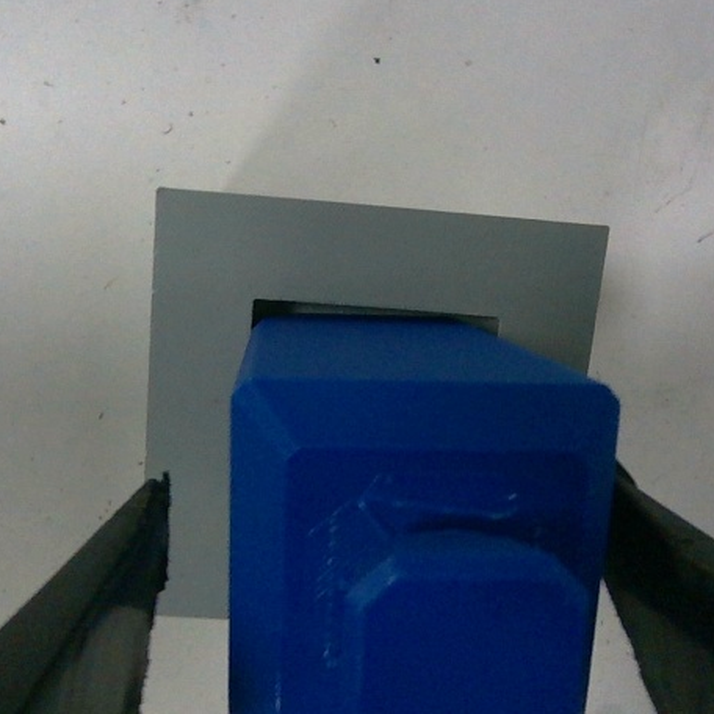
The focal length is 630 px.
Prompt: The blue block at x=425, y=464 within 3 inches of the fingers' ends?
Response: yes

